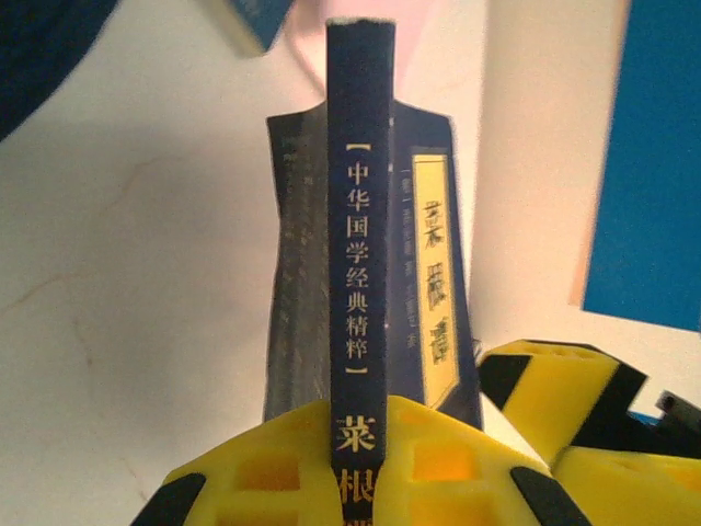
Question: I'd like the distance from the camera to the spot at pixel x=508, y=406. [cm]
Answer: 19.0 cm.

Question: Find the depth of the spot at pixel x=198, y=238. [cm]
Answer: 19.6 cm.

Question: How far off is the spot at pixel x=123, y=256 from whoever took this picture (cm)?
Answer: 16.8 cm.

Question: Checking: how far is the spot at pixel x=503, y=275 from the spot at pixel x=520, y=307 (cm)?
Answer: 5.0 cm.

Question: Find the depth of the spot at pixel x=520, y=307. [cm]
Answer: 59.4 cm.

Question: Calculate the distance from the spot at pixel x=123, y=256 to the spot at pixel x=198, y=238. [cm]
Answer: 3.6 cm.

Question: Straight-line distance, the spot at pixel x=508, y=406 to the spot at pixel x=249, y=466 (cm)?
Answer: 15.4 cm.

